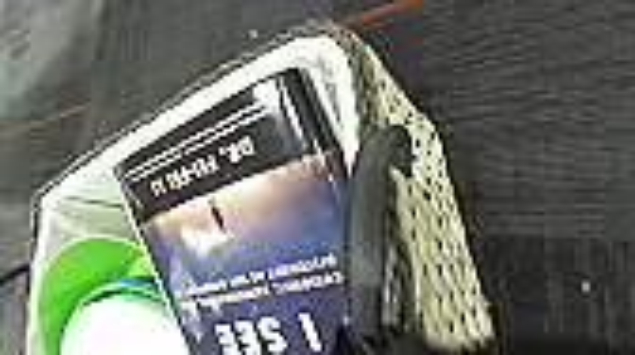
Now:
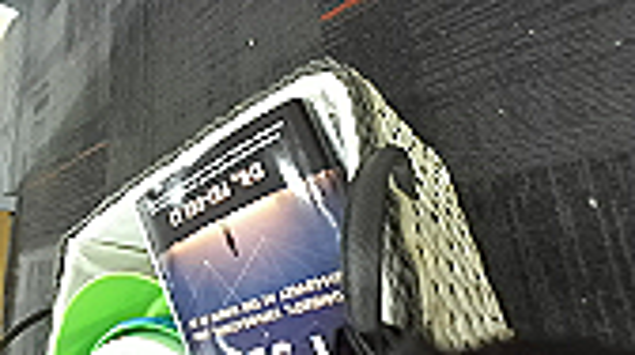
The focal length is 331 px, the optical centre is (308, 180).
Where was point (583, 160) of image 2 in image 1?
[584, 239]
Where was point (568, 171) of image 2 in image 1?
[566, 248]
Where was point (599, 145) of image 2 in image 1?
[603, 228]
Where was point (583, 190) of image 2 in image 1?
[578, 271]
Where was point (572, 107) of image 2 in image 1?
[582, 180]
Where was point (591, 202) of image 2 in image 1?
[584, 285]
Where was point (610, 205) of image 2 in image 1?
[603, 293]
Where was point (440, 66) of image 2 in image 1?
[450, 104]
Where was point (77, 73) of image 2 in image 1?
[63, 26]
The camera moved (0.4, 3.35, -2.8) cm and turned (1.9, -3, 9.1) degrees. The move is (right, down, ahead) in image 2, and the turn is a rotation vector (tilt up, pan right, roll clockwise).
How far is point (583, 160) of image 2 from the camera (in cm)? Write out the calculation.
Same point in image 1: (584, 239)
Lens distortion: small
Corrected for the turn = (584, 239) rotated by (-1.9, 3, -9.1) degrees = (623, 205)
Parallax in y = 205 - 160 = 45 px
Pixels from centre = 205 - 180 = 25 px
Depth = (focal length × move down - pixels from centre × move ahead) / parallax = (331 × 3.35 - 25 × (-2.8)) / 45 = (1108.85 - (-70)) / 45 = 1178.85 / 45 = 26.2 cm
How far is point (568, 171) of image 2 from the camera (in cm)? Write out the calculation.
Same point in image 1: (566, 248)
Lens distortion: small
Corrected for the turn = (566, 248) rotated by (-1.9, 3, -9.1) degrees = (606, 217)
Parallax in y = 217 - 171 = 46 px
Pixels from centre = 217 - 180 = 37 px
Depth = (focal length × move down - pixels from centre × move ahead) / parallax = (331 × 3.35 - 37 × (-2.8)) / 46 = (1108.85 - (-103.6)) / 46 = 1212.45 / 46 = 26.4 cm
